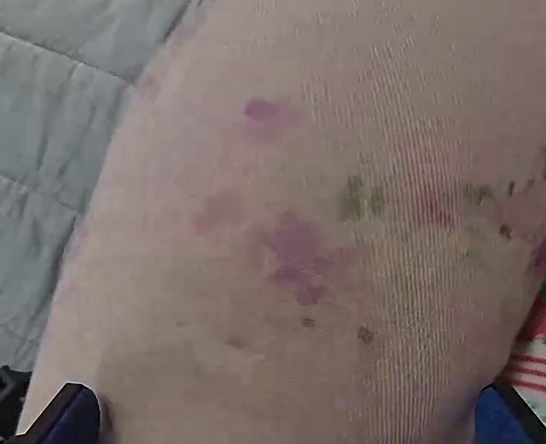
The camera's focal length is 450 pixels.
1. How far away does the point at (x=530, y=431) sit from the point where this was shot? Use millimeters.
Estimated at 80 millimeters.
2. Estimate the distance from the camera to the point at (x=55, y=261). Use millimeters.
Close to 418 millimeters.
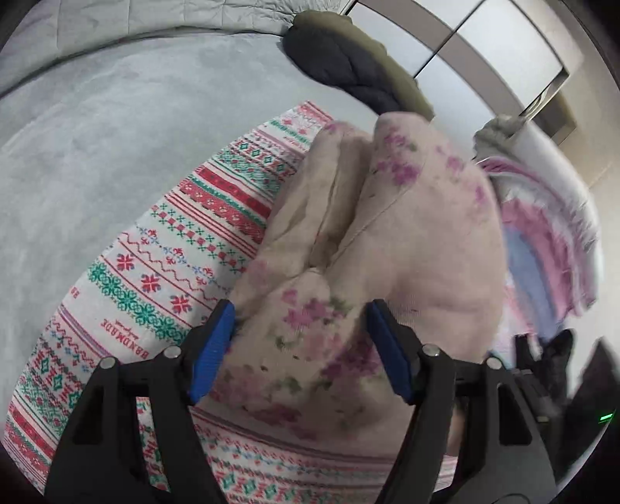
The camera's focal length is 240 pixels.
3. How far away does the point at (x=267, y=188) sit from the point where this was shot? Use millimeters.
Estimated at 224 millimeters.
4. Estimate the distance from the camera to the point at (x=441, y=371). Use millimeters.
Close to 63 millimeters.
